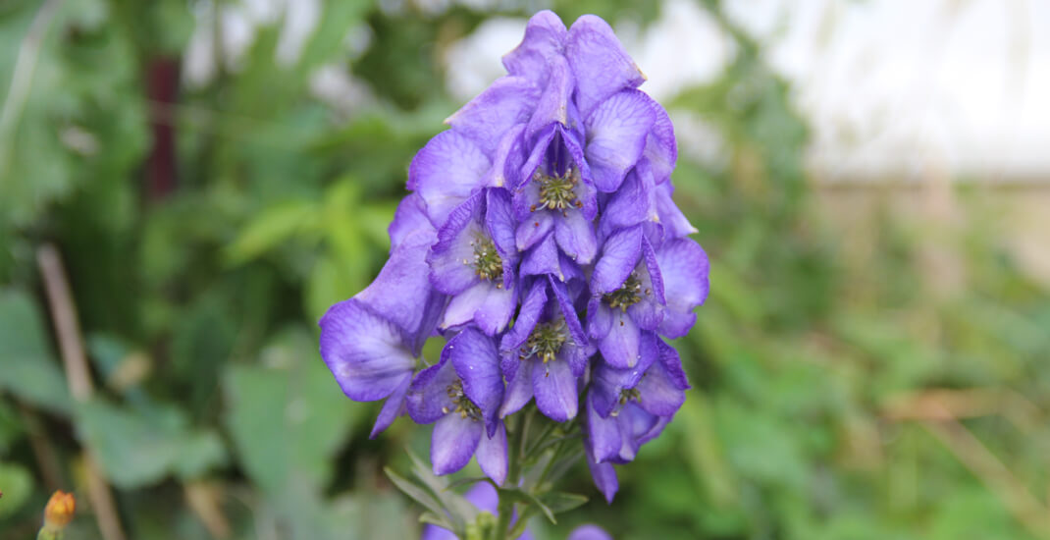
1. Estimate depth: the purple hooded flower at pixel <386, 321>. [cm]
20.0 centimeters
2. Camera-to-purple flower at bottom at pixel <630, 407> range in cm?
21.0 centimeters
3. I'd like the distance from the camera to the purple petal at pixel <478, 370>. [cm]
18.6 centimeters
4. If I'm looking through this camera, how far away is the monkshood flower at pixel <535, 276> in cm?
19.2 centimeters
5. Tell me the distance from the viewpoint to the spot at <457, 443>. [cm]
19.6 centimeters
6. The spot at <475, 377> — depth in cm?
18.5 centimeters
